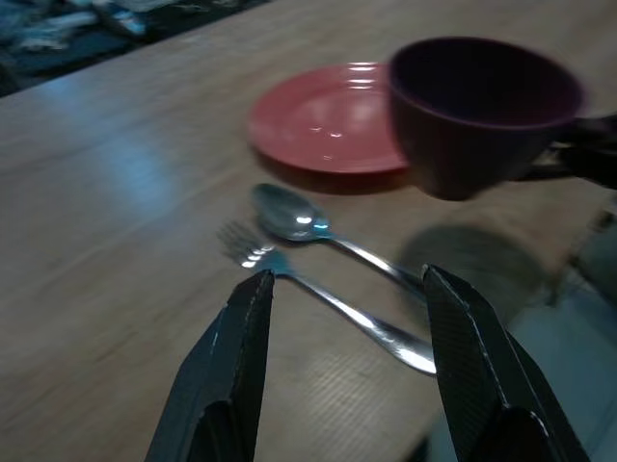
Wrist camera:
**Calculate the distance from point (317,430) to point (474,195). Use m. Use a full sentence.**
Point (317,430) and point (474,195) sit about 0.147 metres from each other.

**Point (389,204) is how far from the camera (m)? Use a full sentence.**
Seen from the camera, point (389,204) lies at a depth of 0.299 metres.

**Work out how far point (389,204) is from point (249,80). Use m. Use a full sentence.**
Measured in 3D, the distance from point (389,204) to point (249,80) is 0.293 metres.

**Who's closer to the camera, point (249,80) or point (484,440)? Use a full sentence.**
In the depth comparison of point (249,80) and point (484,440), the closer one is point (484,440).

